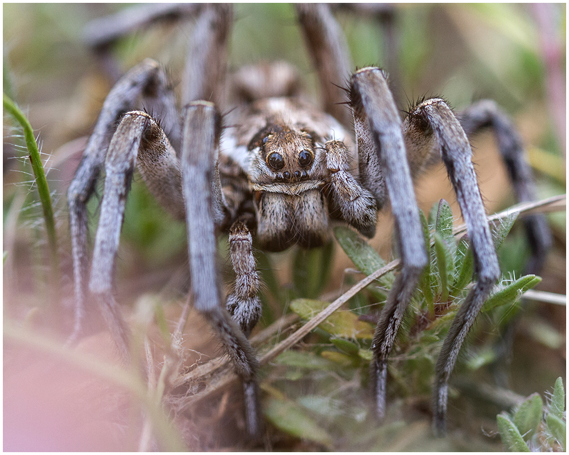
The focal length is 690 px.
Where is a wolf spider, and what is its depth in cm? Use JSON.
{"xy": [283, 182], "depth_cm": 4.5}
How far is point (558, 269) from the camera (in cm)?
5.5
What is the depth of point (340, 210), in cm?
4.6
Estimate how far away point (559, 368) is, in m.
0.049
